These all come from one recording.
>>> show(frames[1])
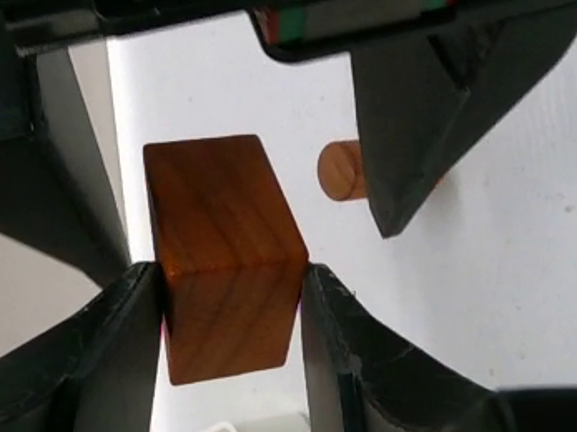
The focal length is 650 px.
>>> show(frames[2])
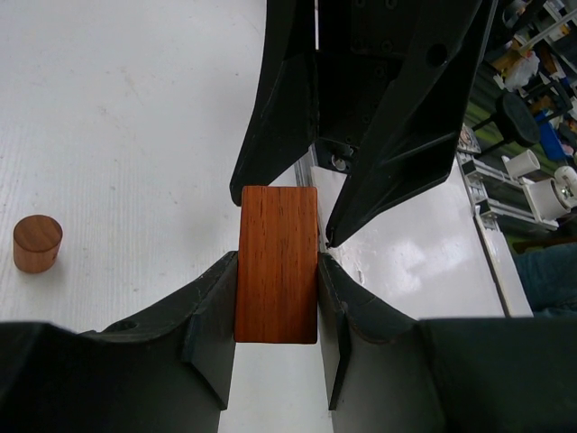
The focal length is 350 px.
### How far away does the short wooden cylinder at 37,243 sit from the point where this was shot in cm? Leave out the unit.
24.4

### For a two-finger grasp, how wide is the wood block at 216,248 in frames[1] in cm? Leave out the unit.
3.0

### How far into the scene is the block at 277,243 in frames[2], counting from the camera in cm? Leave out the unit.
13.1

